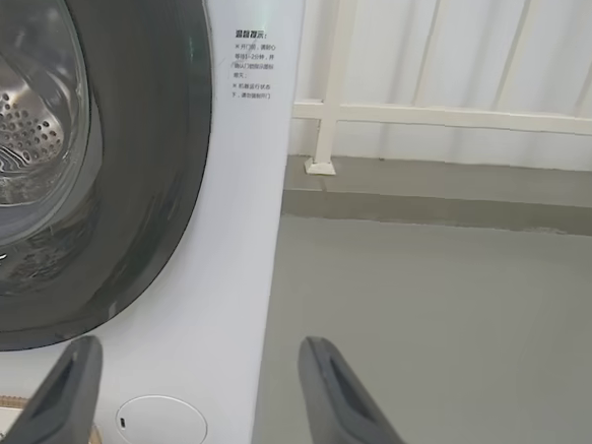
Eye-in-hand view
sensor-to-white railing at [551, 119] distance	128.0 cm.
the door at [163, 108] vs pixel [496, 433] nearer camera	The door at [163, 108].
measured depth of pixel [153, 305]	45.7 cm.
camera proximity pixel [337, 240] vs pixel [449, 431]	Pixel [449, 431].
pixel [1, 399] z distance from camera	47.1 cm.
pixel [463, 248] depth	116.9 cm.
